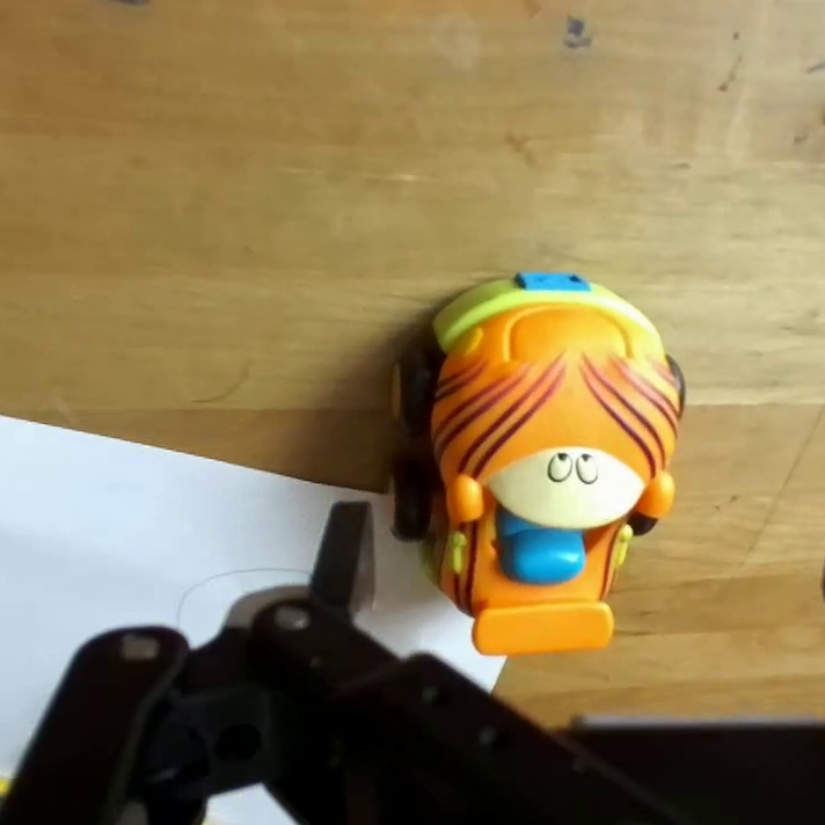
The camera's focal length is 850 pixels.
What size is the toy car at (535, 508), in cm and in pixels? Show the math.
Real size ≈ 12.2 cm
Opposite edges: (532, 651), (540, 273)
Size in the image = √((540 - 532)² + (651 - 273)²) = 378 px
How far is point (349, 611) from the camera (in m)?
0.127
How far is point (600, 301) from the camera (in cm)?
26.3
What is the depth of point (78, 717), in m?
0.096
